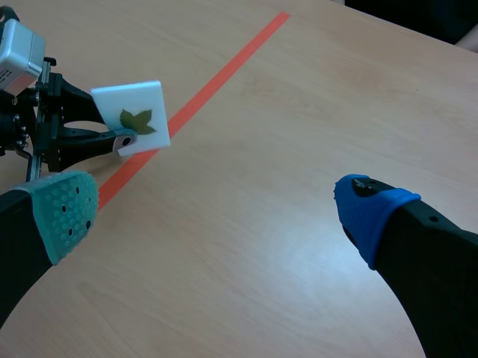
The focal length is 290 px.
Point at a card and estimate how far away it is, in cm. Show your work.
Position in the image: (133, 106)
Endpoints: (105, 122), (165, 112)
Span in the image = √((165 − 105)² + (122 − 112)²) = 61 px
Physical span ≈ 6.0 cm
Distance from the camera = focal length × physical span / span in the image = 290 × 6.0 / 61 = 28.5 cm
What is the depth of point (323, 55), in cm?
48.2
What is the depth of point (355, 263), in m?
0.302
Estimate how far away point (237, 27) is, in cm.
50.5
